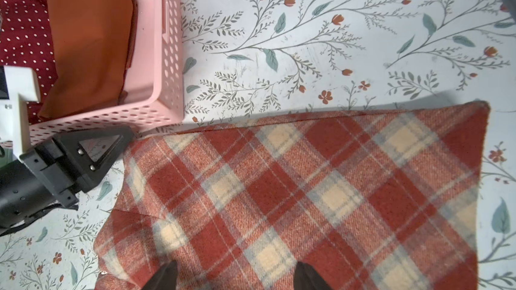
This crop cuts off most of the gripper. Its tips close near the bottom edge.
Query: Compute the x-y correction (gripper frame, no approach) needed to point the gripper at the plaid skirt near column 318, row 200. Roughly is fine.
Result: 4 in right, 3 in down
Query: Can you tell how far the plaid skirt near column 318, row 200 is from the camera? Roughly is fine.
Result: approximately 10 in
